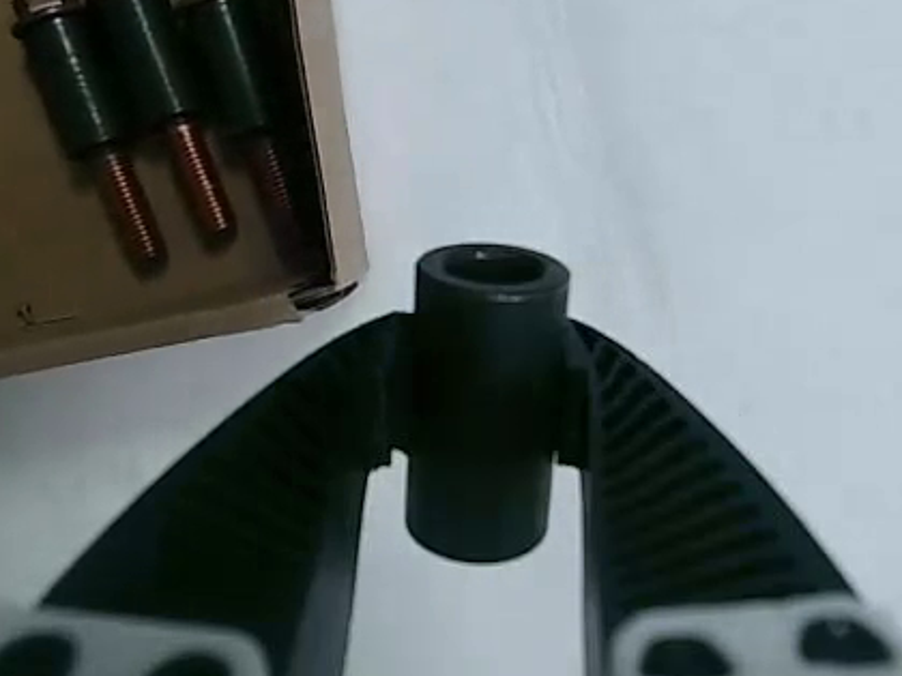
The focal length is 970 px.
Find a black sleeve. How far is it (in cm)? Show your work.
Position in the image: (488, 406)
Opposite edges: (488, 245), (488, 563)
Size in the image = 563 - 245 = 318 px
Actual size ≈ 4.5 cm
Distance = focal length × actual size / size in the image = 970 × 4.5 / 318 = 13.7 cm
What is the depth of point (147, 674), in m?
0.073
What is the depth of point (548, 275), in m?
0.134
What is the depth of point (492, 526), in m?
0.133
